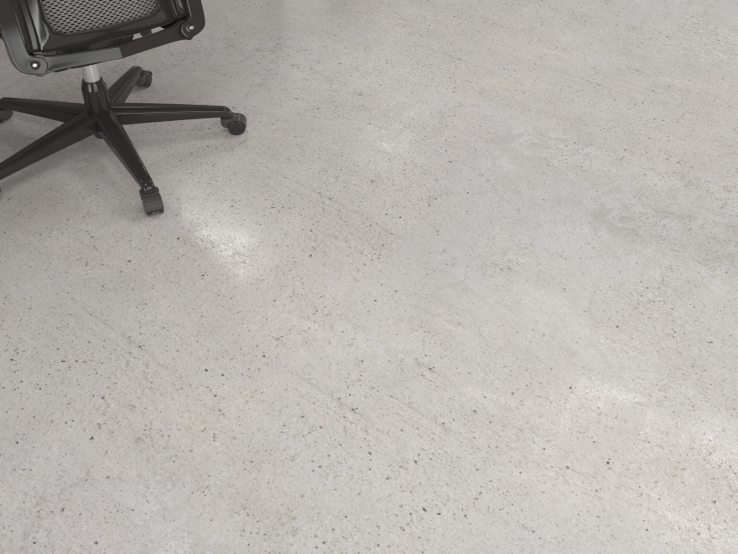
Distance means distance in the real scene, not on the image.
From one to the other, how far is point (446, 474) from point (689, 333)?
0.71 metres

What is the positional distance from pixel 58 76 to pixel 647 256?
1.99 metres

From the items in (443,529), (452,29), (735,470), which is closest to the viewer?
(443,529)

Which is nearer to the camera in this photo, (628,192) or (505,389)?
(505,389)

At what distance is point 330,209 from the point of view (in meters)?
2.15

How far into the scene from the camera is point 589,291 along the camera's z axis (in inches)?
75.5

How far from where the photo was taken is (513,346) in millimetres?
1776

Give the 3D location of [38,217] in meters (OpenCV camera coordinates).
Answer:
(-0.87, -0.16, 2.09)

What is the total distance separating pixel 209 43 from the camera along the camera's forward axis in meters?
2.89

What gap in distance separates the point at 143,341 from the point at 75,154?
32.8 inches

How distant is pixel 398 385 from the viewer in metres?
1.68

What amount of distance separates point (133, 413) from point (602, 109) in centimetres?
179

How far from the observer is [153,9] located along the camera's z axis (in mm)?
1982

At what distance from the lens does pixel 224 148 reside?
236 centimetres

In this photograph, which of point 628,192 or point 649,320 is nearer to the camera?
point 649,320

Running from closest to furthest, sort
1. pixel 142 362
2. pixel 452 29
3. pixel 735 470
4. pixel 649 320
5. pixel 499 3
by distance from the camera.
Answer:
pixel 735 470 → pixel 142 362 → pixel 649 320 → pixel 452 29 → pixel 499 3

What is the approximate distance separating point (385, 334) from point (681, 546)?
29.0 inches

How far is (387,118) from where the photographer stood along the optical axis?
2.51 m

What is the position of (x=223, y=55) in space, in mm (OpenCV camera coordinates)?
(-522, -796, 2821)

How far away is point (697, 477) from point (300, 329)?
882mm

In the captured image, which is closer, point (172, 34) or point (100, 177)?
point (172, 34)

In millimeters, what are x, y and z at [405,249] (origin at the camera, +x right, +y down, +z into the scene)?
(95, -71, 2024)

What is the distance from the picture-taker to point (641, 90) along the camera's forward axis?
2.70 meters
